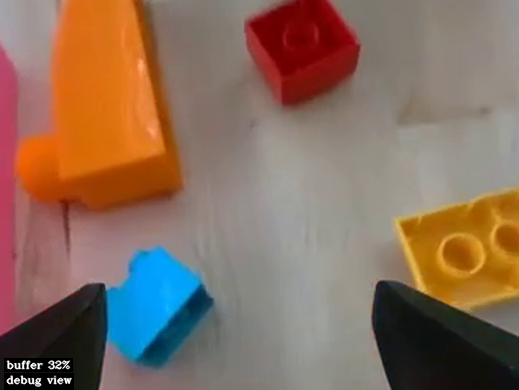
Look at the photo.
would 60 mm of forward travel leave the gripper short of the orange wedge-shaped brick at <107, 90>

yes

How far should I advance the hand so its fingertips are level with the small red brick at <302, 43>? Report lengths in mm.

about 101 mm

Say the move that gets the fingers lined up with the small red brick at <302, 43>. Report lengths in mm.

right: 28 mm, then up: 51 mm

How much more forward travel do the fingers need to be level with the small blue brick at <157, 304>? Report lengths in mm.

about 39 mm

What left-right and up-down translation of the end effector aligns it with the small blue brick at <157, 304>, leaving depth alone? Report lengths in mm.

left: 22 mm, then down: 23 mm

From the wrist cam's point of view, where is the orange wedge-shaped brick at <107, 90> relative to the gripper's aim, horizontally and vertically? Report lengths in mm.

left: 43 mm, then up: 35 mm

